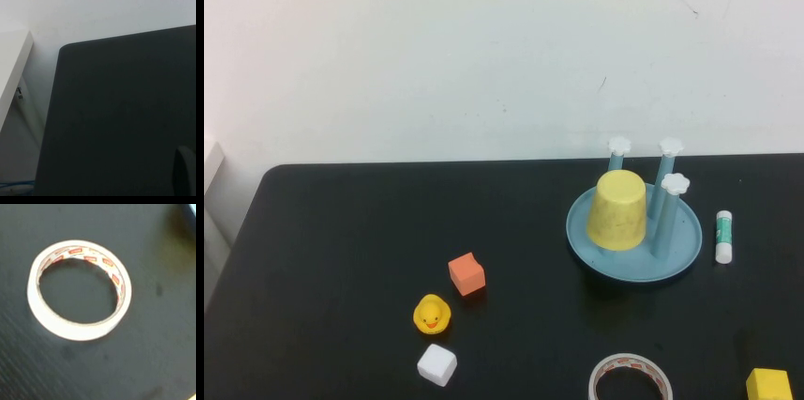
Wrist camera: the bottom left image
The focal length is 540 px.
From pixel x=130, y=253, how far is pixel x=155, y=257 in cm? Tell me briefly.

The segment joining pixel x=130, y=253 and pixel x=155, y=257 has a length of 2.6 cm.

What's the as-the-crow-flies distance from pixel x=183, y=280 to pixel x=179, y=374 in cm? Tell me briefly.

The Euclidean distance from pixel x=183, y=280 to pixel x=179, y=374 measures 9.9 cm.

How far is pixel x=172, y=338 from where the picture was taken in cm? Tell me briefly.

The distance from the camera to pixel x=172, y=338 is 49.6 cm.

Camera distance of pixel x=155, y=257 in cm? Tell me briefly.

Looking through the camera, pixel x=155, y=257 is about 53.4 cm away.

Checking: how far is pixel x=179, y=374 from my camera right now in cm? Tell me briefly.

In this image, the depth of pixel x=179, y=374 is roughly 48.1 cm.

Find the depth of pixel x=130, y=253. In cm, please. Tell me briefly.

The depth of pixel x=130, y=253 is 52.8 cm.

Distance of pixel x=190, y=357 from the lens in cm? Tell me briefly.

Pixel x=190, y=357 lies at roughly 49.2 cm from the camera.

